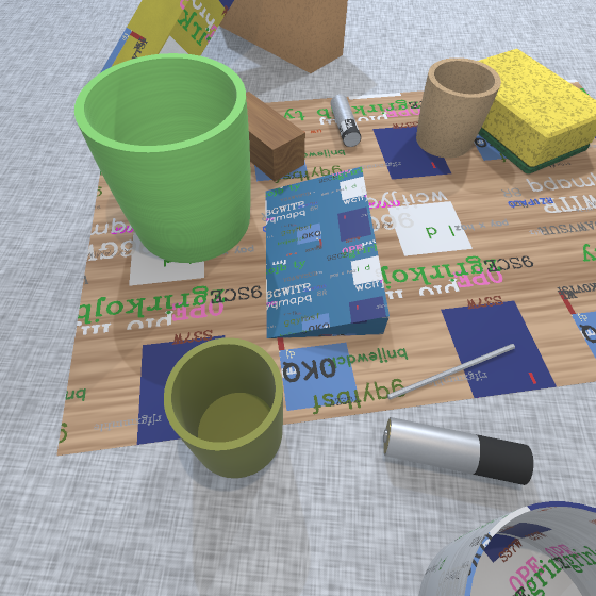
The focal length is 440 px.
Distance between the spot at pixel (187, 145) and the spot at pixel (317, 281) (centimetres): 10.5
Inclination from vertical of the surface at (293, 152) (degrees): 0
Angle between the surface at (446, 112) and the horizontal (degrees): 88
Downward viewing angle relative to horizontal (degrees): 56
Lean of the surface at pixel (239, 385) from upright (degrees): 2
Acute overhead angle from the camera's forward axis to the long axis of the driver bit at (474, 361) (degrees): 67
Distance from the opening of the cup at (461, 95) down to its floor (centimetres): 4.5
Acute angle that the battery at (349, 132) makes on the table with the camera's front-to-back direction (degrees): 10
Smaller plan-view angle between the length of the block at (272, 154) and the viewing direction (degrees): 41
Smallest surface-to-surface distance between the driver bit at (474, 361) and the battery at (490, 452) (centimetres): 1.4
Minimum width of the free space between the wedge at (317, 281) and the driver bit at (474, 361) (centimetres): 3.3
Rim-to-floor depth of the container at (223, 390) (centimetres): 5.2
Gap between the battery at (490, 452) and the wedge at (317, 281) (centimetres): 5.2
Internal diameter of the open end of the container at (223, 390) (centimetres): 4.2
